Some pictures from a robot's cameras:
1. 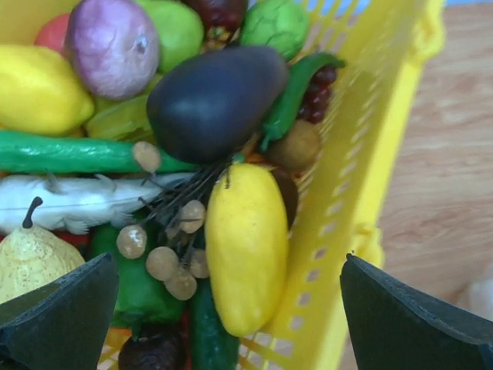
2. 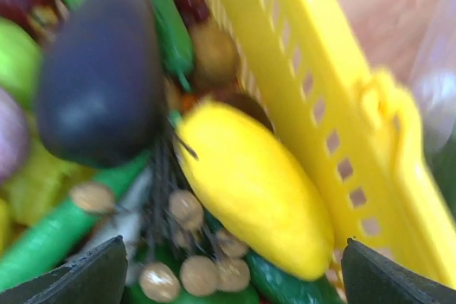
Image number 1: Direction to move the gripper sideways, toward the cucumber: left.
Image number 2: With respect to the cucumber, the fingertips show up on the left side of the frame.
